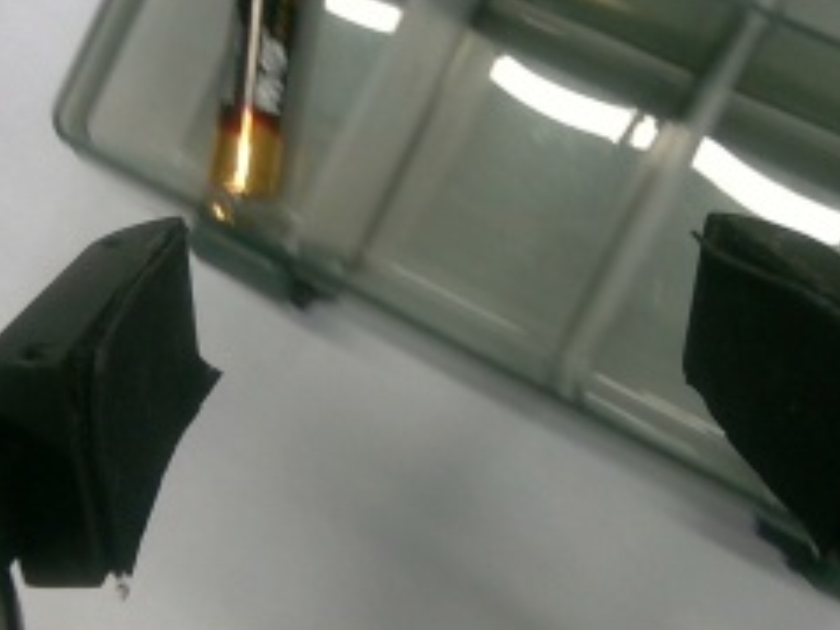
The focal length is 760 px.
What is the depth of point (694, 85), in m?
0.15
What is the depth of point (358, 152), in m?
0.13
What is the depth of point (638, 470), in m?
0.15
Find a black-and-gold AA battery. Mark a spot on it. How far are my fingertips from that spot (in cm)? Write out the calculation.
Where the fingertips would meet: pixel (447, 327), depth ≈ 11.2 cm
Black-and-gold AA battery: pixel (246, 169), depth ≈ 15.3 cm
Forward = object depth - fingertip depth = 15.3 - 11.2 = 4.1 cm
Right of the fingertips ≈ -3.7 cm
Down from the fingertips ≈ -2.9 cm
Total distance = √(forward² + right² + down²) = √(4.1² + (-3.7)² + (-2.9)²) = 6.2 cm
